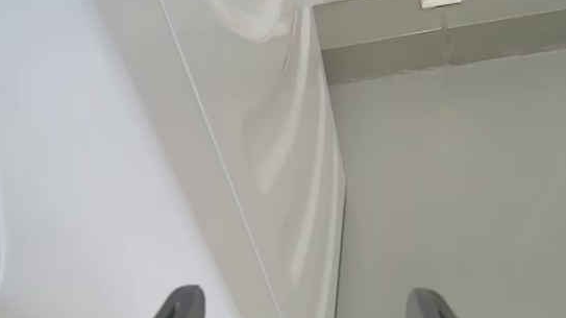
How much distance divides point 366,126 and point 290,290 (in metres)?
0.469

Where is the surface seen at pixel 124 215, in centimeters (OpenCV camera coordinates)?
(-7.0, 2.5, 22.4)

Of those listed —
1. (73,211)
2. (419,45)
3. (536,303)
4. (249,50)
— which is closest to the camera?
(73,211)

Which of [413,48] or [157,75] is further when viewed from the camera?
[413,48]

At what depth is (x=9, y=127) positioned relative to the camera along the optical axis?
0.208 m

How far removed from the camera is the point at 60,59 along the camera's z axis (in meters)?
0.186

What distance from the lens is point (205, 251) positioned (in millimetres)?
234

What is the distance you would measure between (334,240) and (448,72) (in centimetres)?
45.2

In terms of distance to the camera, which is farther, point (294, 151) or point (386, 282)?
point (386, 282)

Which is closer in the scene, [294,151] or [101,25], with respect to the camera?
[101,25]

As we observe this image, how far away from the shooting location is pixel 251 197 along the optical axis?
30.0cm

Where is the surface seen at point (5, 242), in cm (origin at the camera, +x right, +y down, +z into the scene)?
(-13.8, 4.2, 24.9)

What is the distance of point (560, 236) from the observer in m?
0.514

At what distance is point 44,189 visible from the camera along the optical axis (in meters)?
0.223

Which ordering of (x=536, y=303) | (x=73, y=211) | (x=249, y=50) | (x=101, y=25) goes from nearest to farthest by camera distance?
(x=101, y=25), (x=73, y=211), (x=249, y=50), (x=536, y=303)

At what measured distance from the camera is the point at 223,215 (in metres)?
0.257

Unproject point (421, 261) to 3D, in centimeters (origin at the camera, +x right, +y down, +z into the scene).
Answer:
(15.0, 11.0, 53.2)

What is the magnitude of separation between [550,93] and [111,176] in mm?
703

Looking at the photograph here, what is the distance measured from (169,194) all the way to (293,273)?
173 mm

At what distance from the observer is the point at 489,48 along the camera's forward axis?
2.696ft

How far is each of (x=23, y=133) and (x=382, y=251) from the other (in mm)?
430

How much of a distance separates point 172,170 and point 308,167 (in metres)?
0.250

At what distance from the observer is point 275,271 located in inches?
12.80
